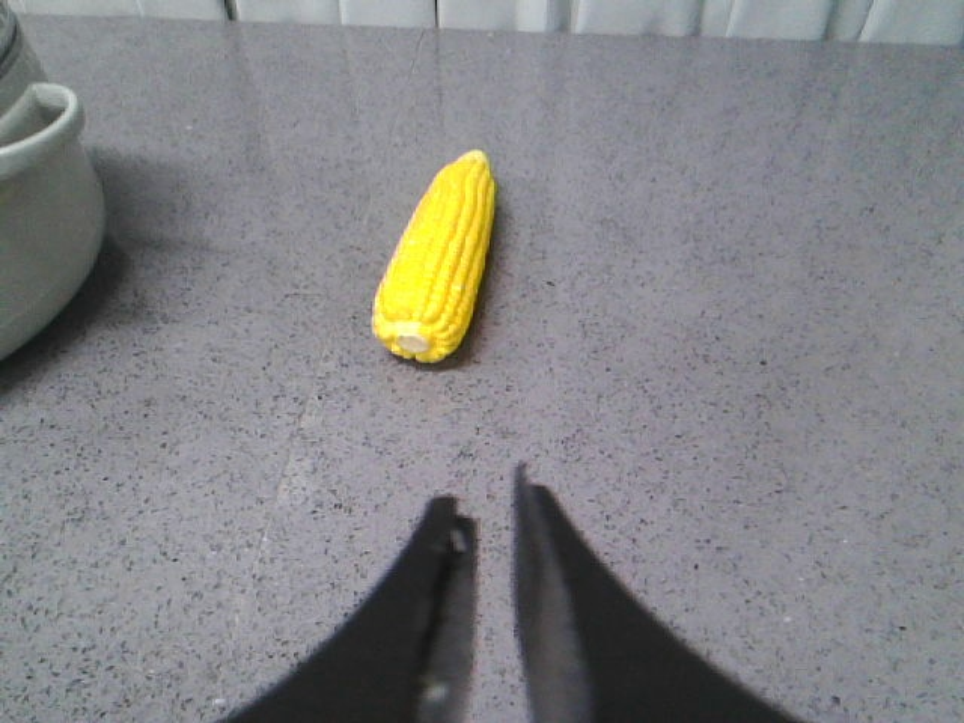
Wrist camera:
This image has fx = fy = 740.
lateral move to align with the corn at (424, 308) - 3.1 centimeters left
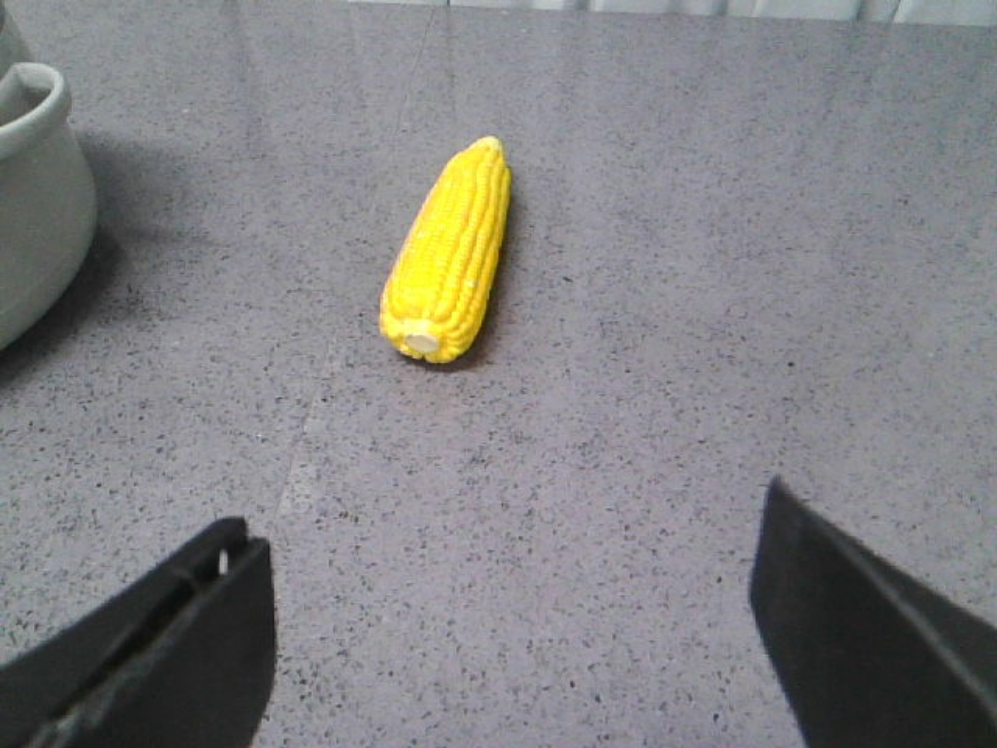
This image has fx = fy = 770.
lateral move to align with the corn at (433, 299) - 3.3 centimeters left
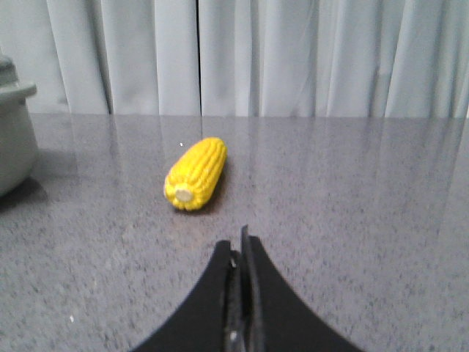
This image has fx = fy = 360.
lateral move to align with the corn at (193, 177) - 4.4 centimeters left
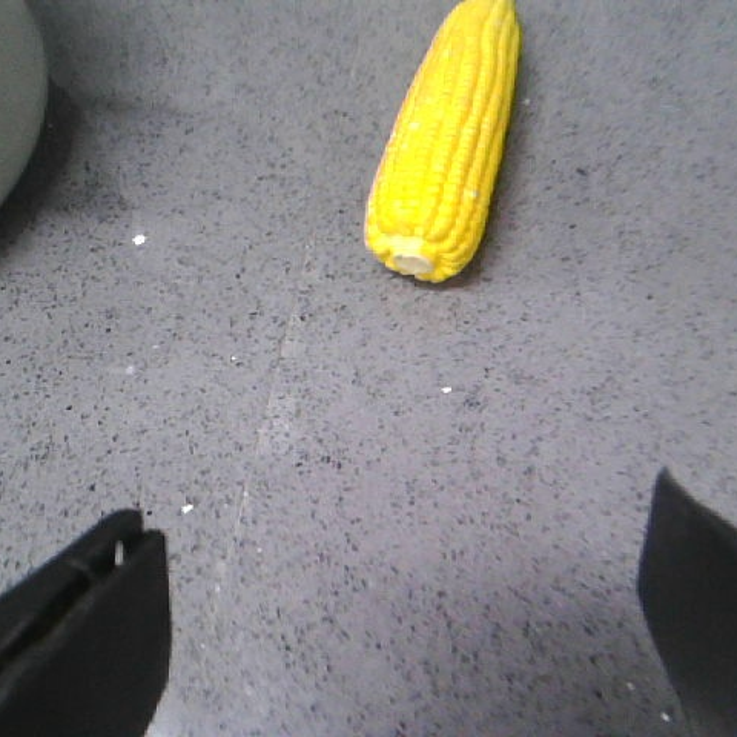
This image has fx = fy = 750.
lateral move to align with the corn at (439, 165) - 1.8 centimeters right
